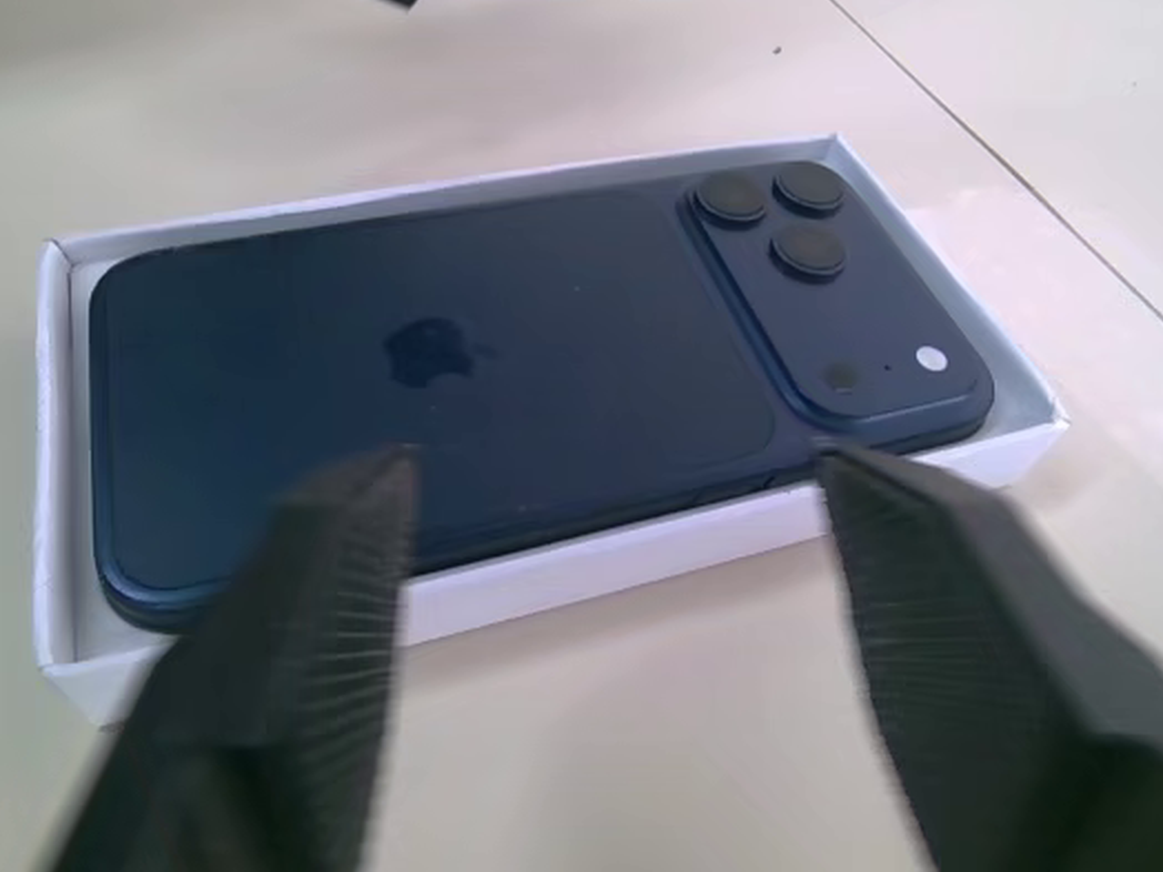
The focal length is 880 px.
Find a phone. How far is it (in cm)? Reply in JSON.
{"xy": [671, 336], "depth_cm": 17.1}
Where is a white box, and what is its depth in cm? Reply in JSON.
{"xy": [94, 657], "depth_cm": 13.2}
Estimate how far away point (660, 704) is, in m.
0.140
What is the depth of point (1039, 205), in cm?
23.5
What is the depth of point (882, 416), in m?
0.159
